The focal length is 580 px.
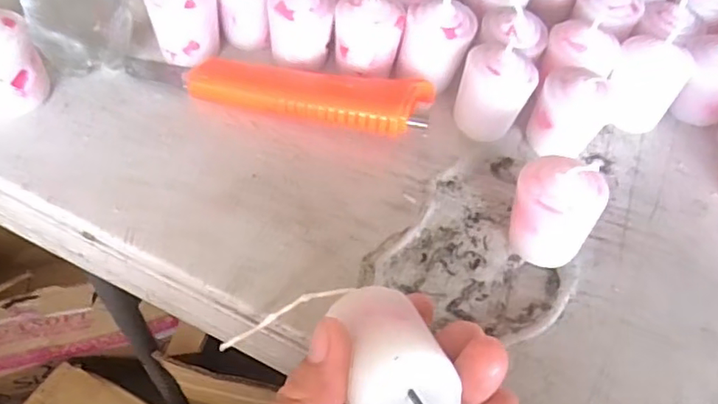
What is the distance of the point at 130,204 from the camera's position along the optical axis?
0.937 ft

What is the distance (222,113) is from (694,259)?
0.257 m

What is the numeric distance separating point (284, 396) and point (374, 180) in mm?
145

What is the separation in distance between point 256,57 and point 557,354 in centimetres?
23.9

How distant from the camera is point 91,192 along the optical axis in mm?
288

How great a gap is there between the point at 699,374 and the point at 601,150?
13.4cm

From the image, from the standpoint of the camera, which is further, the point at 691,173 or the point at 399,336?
the point at 691,173

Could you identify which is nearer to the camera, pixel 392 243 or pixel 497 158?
pixel 392 243

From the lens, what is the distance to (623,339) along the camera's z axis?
261mm

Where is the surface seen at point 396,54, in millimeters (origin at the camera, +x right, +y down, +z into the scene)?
(22, -86, 338)

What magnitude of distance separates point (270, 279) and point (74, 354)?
70.5 cm

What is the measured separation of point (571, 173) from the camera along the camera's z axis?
256 mm

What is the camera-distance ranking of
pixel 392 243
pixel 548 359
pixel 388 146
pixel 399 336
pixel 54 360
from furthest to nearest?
pixel 54 360, pixel 388 146, pixel 392 243, pixel 548 359, pixel 399 336

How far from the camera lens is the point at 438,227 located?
295 millimetres

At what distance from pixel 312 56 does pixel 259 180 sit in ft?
0.281

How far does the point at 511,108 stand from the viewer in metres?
0.310

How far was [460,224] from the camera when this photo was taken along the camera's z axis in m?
0.297

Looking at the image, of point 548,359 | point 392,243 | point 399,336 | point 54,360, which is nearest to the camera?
point 399,336

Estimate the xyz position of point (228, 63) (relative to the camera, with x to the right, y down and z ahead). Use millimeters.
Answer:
(-73, -77, 324)

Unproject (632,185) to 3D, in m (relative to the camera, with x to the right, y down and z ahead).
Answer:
(0.150, -0.009, 0.317)

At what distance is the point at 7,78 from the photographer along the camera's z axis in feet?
0.974

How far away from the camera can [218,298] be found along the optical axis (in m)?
0.265
